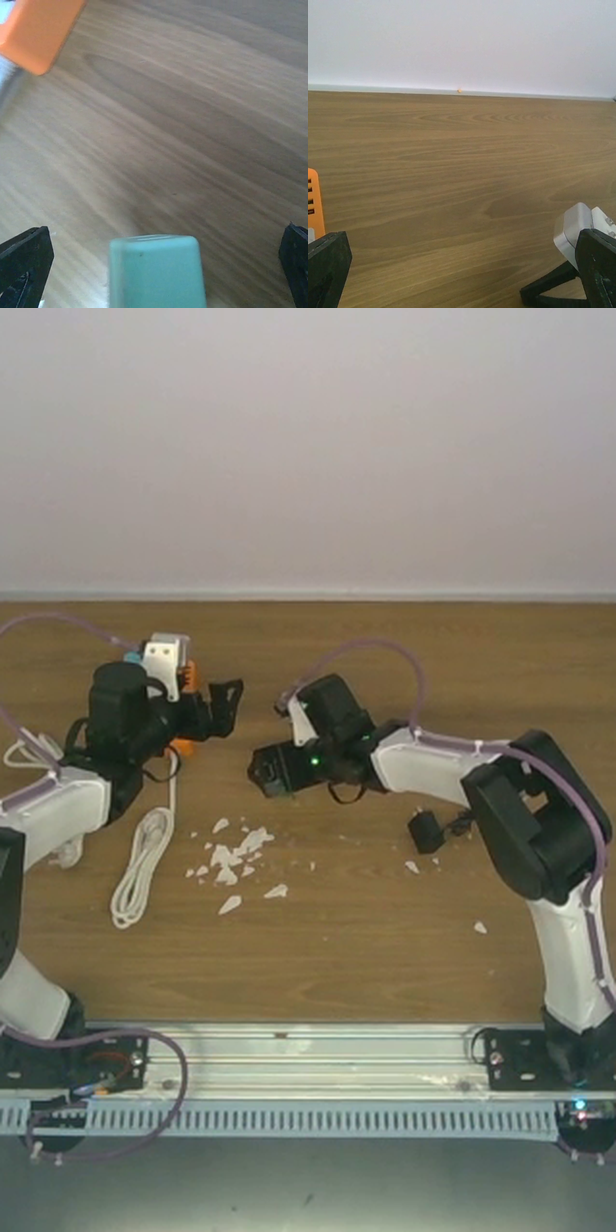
- delta to the strip @ (x=20, y=25) (gripper frame): Left 0.08 metres, then up 0.08 metres, then forward 0.08 metres.
- Euclidean distance to the blurred mint-green blocky plug @ (x=155, y=269) from fingertips: 0.02 metres.
